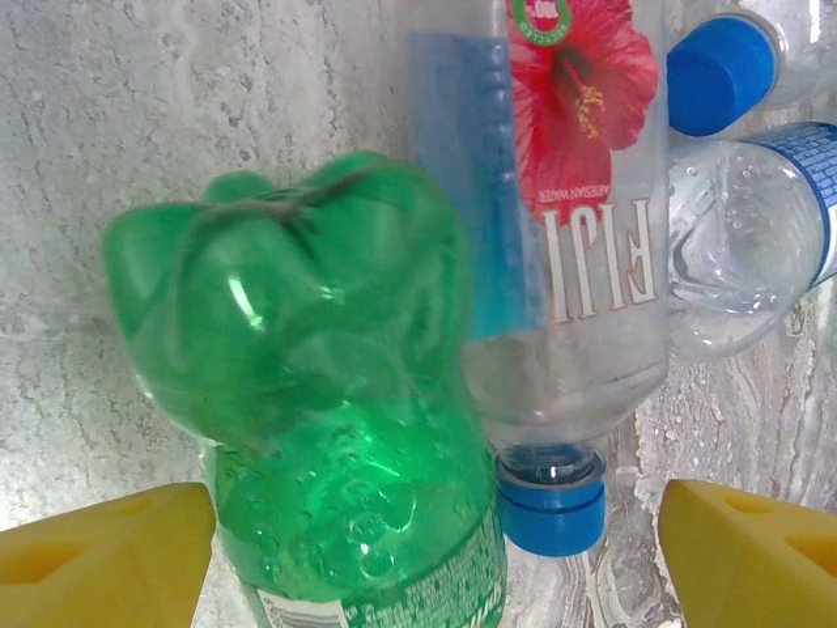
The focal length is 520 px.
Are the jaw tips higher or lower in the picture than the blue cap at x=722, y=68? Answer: Lower
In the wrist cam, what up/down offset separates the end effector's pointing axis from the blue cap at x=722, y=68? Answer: 7.3 cm up
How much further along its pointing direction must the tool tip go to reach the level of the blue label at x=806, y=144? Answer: 9.2 cm
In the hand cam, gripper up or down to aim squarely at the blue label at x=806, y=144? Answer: Up
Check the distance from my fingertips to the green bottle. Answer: 1.7 cm
